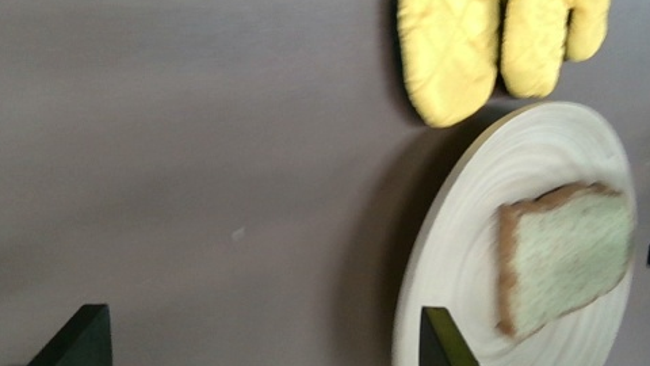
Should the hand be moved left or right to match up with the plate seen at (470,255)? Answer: That's right.
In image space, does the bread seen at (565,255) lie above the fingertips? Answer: Yes.
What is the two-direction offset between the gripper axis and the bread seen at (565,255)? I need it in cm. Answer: Go 22.9 cm right and 5.6 cm down.
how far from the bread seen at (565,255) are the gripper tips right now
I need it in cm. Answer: My estimate: 35.0 cm.
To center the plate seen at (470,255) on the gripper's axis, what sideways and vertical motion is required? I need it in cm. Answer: The gripper should go 14.0 cm right and 4.6 cm down.
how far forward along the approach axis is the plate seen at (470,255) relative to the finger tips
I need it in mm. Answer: It's 228 mm.
